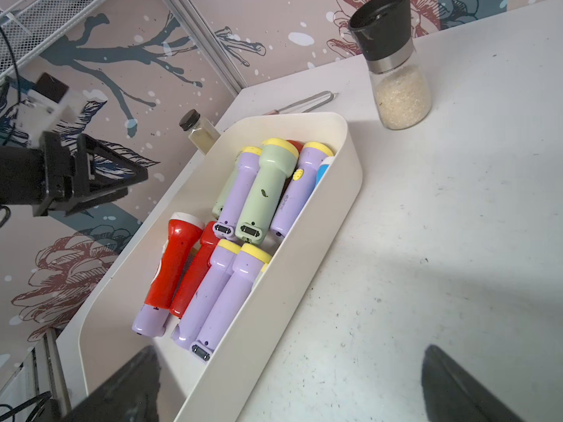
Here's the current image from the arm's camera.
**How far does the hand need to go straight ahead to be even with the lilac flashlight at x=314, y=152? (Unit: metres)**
Around 0.260 m forward.

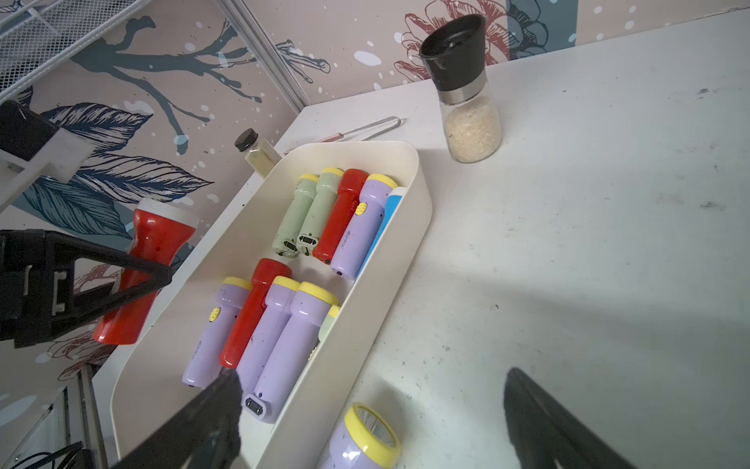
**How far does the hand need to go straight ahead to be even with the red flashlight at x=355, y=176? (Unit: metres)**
Around 0.277 m forward.

